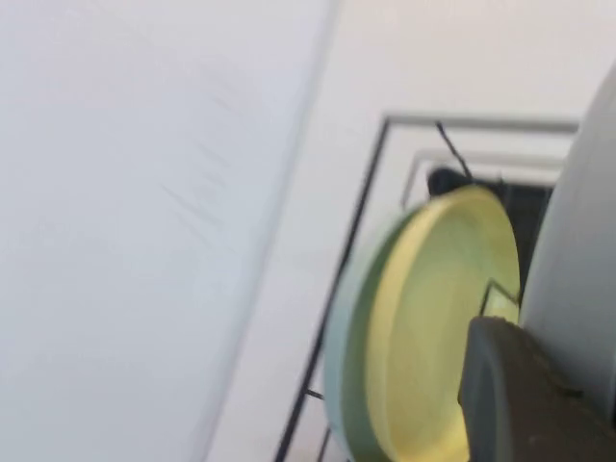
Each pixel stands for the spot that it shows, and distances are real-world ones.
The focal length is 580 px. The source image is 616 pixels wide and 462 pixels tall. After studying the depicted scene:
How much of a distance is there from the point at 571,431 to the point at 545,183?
0.47 metres

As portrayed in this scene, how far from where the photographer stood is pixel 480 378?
0.10m

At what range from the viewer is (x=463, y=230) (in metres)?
0.42

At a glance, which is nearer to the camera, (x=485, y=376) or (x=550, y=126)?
(x=485, y=376)

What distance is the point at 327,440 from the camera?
1.823ft

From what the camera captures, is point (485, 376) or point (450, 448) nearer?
point (485, 376)

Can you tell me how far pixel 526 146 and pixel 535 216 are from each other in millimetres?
70

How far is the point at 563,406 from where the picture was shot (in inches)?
3.34

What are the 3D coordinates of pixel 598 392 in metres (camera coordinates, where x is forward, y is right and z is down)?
(0.092, 0.045, 0.024)

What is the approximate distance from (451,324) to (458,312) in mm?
11

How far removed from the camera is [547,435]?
3.05 inches

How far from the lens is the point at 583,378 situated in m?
0.10

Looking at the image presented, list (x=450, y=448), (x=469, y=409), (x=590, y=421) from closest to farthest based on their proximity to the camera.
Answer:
1. (x=590, y=421)
2. (x=469, y=409)
3. (x=450, y=448)

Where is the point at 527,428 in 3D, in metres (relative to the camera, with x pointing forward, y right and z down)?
(0.079, 0.029, 0.026)

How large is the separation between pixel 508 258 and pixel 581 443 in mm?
385

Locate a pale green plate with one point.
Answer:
[346,347]

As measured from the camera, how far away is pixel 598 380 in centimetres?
9.3

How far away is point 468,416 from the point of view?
0.11 metres
